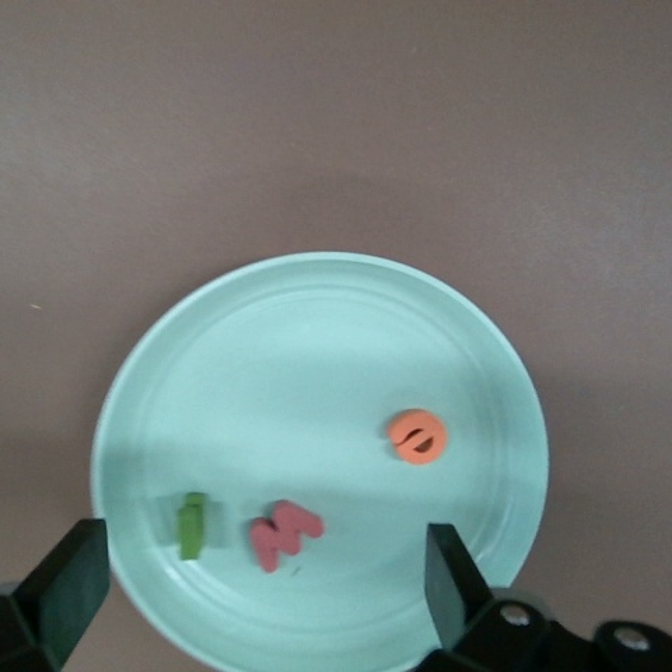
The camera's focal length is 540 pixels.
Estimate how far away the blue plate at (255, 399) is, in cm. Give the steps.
Real size ≈ 19.7 cm
Edge pixels: (93, 462), (546, 462)
Size in pixels = 546 − 93 = 453 px
Depth = focal length × real size / size in pixels = 540 × 19.7 / 453 = 23.5 cm
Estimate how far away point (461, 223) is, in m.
0.25
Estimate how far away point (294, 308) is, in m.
0.24
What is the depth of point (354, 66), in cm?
23.9
